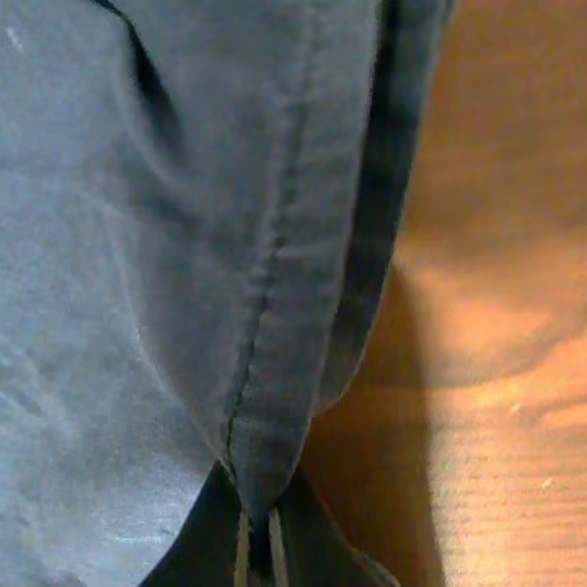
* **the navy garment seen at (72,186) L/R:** left
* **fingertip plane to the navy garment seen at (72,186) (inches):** 4.0
